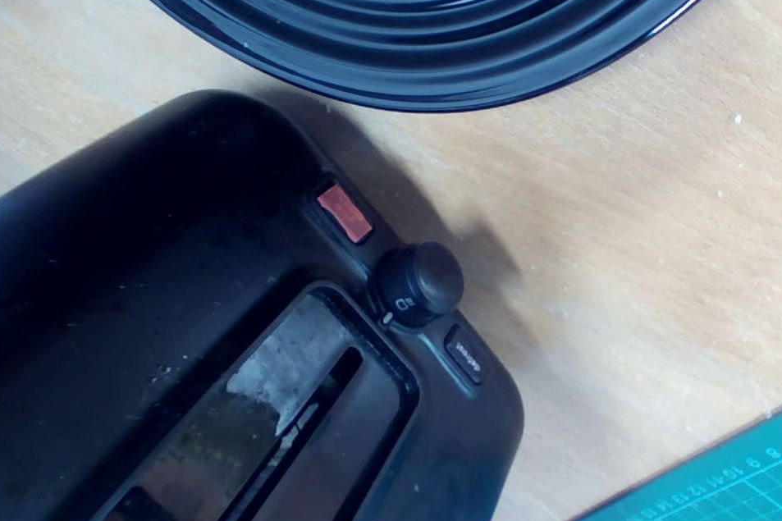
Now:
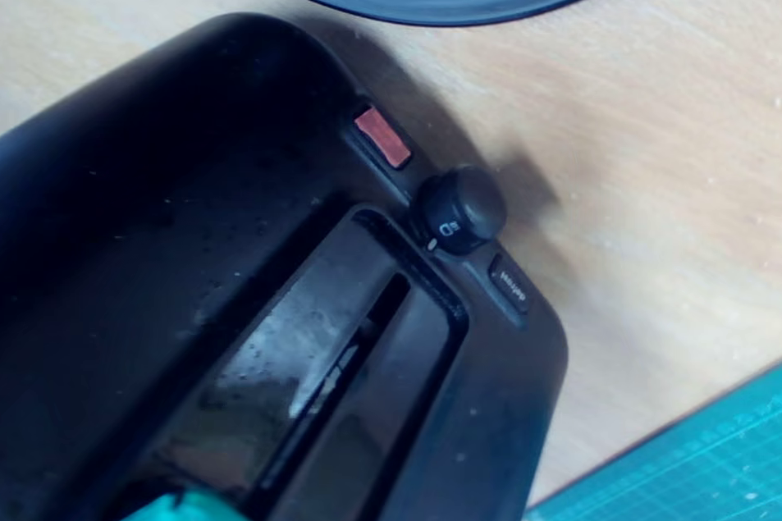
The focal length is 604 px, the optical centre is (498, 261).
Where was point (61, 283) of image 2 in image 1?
[11, 369]
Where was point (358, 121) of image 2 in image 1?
[321, 199]
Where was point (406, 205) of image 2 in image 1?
[364, 279]
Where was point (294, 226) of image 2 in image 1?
[247, 304]
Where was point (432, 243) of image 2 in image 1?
[388, 316]
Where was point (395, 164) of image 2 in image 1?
[355, 239]
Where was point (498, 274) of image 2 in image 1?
[453, 345]
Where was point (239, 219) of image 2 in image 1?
[191, 300]
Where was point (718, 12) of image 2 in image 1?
[662, 111]
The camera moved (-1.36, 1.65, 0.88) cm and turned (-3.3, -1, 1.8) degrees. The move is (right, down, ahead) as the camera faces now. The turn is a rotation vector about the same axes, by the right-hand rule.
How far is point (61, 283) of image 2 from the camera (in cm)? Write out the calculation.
Match in image 1: (11, 369)
Lens distortion: small
With the camera's turn undone = (11, 369) rotated by (3.3, 1, -1.8) degrees = (35, 347)
Shift in y = 347 - 283 = 64 px
Pixels from centre = 347 - 261 = 86 px
Depth = (focal length · move down - pixels from centre · move ahead) / shift = (604 · 1.65 - 86 · 0.88) / 64 = (996.6 - 75.68) / 64 = 920.92 / 64 = 14.4 cm
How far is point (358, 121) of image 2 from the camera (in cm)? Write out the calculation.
Match in image 1: (321, 199)
Lens distortion: small
With the camera's turn undone = (321, 199) rotated by (3.3, 1, -1.8) degrees = (329, 169)
Shift in y = 169 - 121 = 48 px
Pixels from centre = 169 - 261 = -92 px
Depth = (focal length · move down - pixels from centre · move ahead) / shift = (604 · 1.65 - (-92) · 0.88) / 48 = (996.6 - (-80.96)) / 48 = 1077.56 / 48 = 22.4 cm
